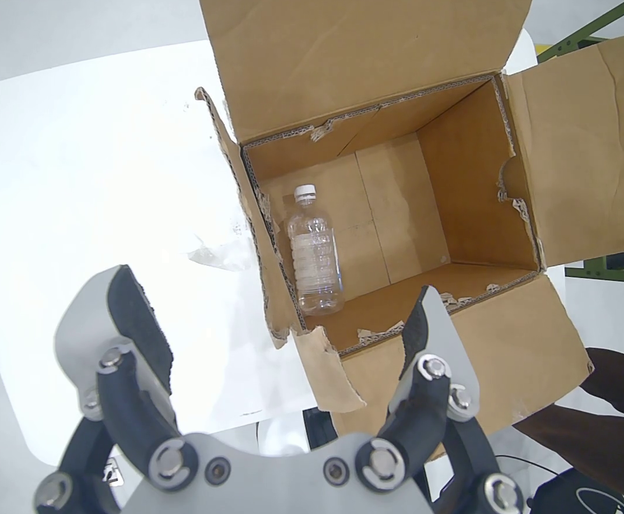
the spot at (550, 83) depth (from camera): 0.311 m
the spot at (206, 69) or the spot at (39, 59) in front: the spot at (206, 69)
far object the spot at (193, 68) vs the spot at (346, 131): the spot at (193, 68)
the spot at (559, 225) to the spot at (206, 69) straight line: 0.508 m
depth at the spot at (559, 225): 0.337 m
